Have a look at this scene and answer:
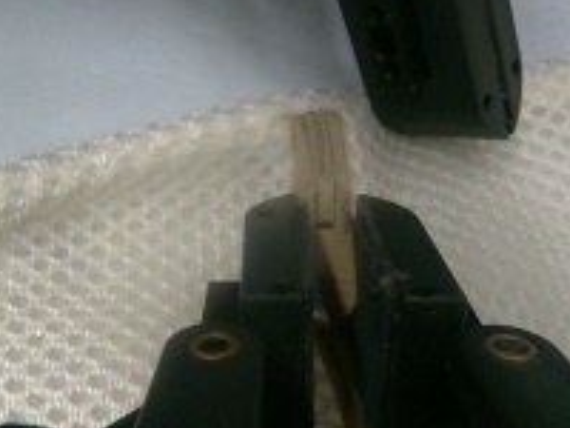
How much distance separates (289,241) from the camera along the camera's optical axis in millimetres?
86

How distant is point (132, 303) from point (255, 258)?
39 mm

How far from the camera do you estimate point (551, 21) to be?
0.481ft

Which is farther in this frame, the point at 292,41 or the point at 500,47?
the point at 292,41

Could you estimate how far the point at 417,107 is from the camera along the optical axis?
112 mm

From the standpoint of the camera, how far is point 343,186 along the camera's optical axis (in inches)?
4.20

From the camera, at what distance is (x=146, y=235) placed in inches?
4.61

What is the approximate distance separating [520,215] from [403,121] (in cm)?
3.2

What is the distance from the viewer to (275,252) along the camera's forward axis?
0.08m

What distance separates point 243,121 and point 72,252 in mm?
40

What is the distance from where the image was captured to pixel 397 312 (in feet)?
0.23

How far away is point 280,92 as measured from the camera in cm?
13.7

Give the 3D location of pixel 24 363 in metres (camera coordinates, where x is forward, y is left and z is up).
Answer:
(0.106, 0.045, -0.026)

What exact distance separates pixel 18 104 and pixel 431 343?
106mm

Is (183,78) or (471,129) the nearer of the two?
(471,129)

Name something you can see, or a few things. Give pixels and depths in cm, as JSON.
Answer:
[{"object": "beige zipper strip", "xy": [317, 161], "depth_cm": 10.9}]

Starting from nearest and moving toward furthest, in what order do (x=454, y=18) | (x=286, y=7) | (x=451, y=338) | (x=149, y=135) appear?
(x=451, y=338)
(x=454, y=18)
(x=149, y=135)
(x=286, y=7)

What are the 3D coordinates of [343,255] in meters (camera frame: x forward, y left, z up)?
(0.099, -0.009, -0.007)
